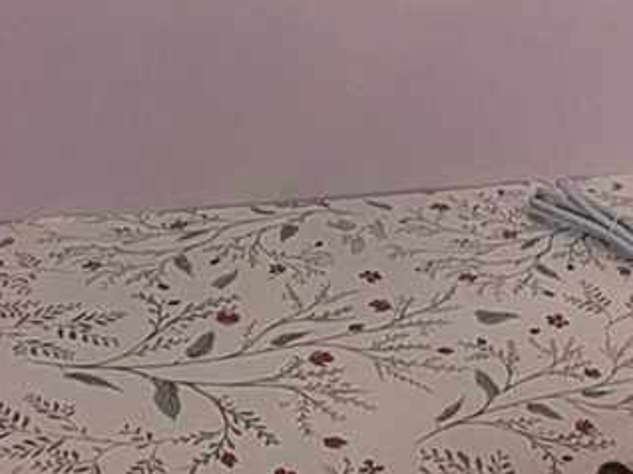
farther object (the spot at (510, 218) | the spot at (498, 377)): The spot at (510, 218)
farther object (the spot at (172, 383) | the spot at (269, 202)): The spot at (269, 202)
farther object (the spot at (198, 449) | the spot at (14, 54)): The spot at (14, 54)
the spot at (164, 52) depth (from camera): 535 millimetres
line length the spot at (510, 218) to the spot at (198, 449): 377 millimetres
